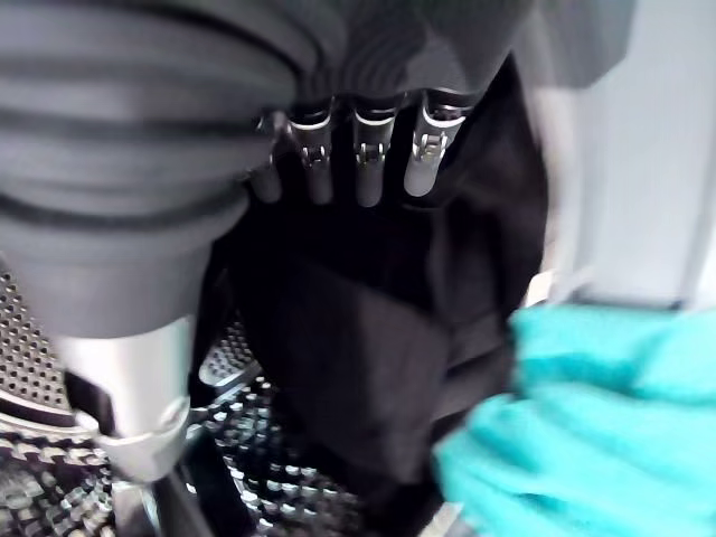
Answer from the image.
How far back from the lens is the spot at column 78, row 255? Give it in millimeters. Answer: about 60mm
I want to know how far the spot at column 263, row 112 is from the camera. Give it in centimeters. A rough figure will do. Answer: about 6cm
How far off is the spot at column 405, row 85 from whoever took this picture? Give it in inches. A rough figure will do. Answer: about 3in
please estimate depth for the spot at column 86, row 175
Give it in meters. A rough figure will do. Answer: about 0.05m
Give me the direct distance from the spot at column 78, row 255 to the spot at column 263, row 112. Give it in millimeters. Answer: about 40mm
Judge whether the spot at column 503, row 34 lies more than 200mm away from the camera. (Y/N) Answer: N
